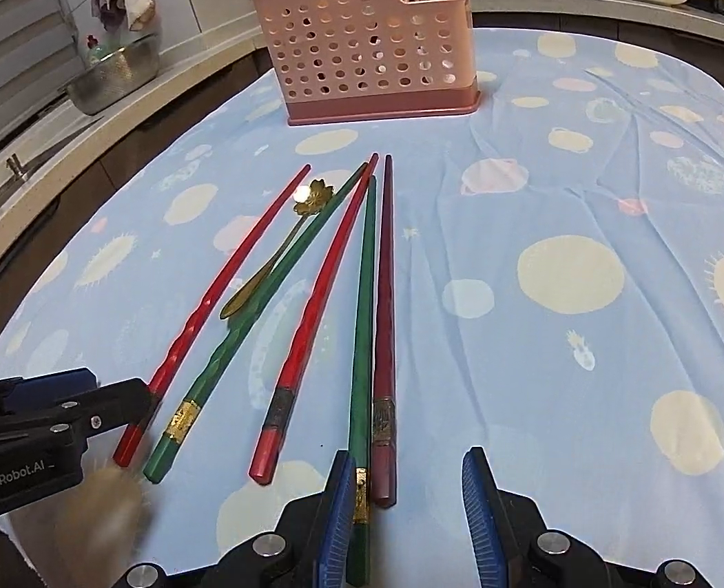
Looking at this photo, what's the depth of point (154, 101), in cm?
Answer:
64.9 centimetres.
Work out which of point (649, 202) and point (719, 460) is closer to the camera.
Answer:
Point (719, 460).
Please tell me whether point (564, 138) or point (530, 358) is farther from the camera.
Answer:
Point (564, 138).
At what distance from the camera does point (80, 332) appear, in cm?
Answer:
24.8 centimetres.
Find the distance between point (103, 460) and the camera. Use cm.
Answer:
16.7 centimetres.
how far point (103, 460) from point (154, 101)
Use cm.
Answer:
69.1 centimetres.
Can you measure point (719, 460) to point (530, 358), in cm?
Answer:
8.5 centimetres.
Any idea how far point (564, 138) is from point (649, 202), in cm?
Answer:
9.4 centimetres.
